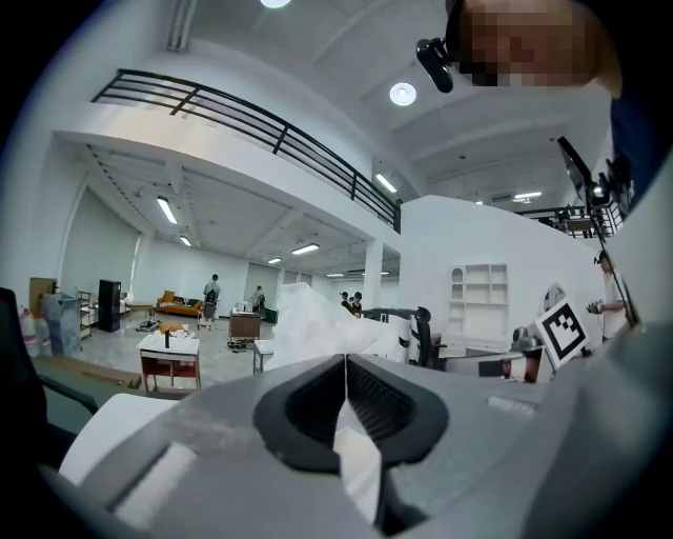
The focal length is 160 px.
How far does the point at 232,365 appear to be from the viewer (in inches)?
84.75

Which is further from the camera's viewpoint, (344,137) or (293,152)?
(344,137)

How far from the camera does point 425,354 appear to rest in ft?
4.831

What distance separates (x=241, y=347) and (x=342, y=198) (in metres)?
3.597

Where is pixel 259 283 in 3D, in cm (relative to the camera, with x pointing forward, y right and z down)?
(481.0, -264.8, 34.0)

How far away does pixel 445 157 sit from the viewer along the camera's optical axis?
3.432 m

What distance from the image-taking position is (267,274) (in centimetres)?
500.7

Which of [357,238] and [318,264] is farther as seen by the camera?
[318,264]

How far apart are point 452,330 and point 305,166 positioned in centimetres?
348.6

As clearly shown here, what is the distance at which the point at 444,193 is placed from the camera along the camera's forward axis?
16.143 ft

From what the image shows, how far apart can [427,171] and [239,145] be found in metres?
5.206

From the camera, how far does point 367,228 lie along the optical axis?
264.6 cm

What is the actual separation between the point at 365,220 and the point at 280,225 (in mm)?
1554

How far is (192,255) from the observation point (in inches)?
153.61

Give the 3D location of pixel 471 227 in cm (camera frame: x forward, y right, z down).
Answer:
(227.9, 232.0, -80.6)

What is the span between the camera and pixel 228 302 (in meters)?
4.557

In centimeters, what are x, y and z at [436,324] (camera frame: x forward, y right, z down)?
(242.1, 166.3, 89.0)

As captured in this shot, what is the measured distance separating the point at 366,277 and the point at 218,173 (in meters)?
2.652

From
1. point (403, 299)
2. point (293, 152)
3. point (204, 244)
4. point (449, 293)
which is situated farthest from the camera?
point (204, 244)

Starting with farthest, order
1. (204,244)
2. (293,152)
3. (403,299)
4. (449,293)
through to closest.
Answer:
(204,244) → (403,299) → (449,293) → (293,152)

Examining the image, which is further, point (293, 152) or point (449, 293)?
point (449, 293)

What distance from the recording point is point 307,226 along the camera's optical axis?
10.115ft

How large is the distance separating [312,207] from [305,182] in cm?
34.6
